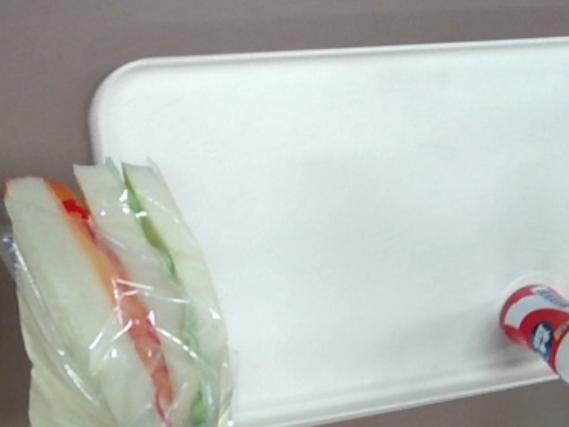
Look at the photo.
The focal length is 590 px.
Q: Any tray in view? True or false?
A: True.
Q: Need depth of the spot at pixel column 277, row 0 from the camera.
A: 37.1cm or so.
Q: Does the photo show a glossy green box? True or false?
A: False.
Q: Guess how far the sandwich at column 118, row 326 is from the lens.
A: Close to 13.5cm.
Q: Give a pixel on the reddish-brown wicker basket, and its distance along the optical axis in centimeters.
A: I'd need a view that shows the reddish-brown wicker basket, and this one doesn't.
Q: Estimate, in the real 3D scene, the distance from the spot at pixel column 273, row 100 to the spot at pixel column 176, row 178.
A: ~7.8cm
